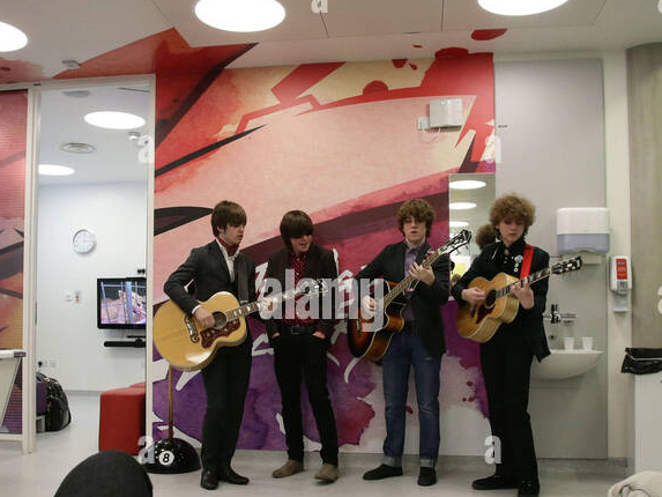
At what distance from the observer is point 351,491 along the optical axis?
11.5ft

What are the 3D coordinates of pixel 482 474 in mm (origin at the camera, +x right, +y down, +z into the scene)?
(1005, 1513, 4063)

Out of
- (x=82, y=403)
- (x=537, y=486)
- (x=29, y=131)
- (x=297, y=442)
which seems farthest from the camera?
(x=82, y=403)

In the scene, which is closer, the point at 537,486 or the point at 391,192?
the point at 537,486

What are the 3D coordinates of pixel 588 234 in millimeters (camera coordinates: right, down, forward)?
(1712, -60, 4357)

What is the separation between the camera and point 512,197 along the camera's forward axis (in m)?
4.08

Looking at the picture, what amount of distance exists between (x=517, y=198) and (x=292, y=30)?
71.3 inches

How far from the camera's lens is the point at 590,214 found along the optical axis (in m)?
4.39

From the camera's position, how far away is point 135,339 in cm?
848

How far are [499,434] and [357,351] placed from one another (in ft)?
3.43

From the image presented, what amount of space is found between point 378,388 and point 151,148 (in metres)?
2.47

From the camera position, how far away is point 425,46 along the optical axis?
15.4 ft

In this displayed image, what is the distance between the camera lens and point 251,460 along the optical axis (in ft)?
14.4

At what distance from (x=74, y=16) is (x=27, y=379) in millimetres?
2589

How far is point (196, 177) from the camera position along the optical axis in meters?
4.89

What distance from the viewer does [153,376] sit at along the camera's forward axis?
4.65 meters

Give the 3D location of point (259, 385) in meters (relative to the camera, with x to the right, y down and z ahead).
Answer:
(-0.52, 1.01, 4.50)

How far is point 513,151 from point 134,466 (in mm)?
4055

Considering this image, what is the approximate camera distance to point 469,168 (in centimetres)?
461

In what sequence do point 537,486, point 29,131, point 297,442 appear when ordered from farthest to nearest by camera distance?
point 29,131 → point 297,442 → point 537,486

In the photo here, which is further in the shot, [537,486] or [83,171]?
[83,171]

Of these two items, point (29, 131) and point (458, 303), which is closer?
point (458, 303)

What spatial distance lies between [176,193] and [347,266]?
1416 mm
